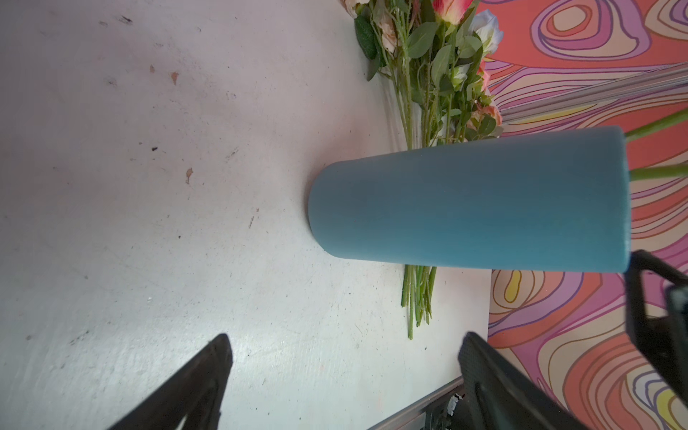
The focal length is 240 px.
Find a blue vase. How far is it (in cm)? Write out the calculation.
Position in the image: (469, 201)
Edges: (468, 142), (468, 267)
Size in pixels = 267 - 142 = 125 px
Physical size ≈ 7.6 cm
Distance from the camera = focal length * physical size / size in pixels = 240 * 7.6 / 125 = 14.6 cm
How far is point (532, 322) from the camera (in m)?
0.648
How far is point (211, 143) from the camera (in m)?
0.184
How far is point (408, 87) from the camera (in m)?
0.296
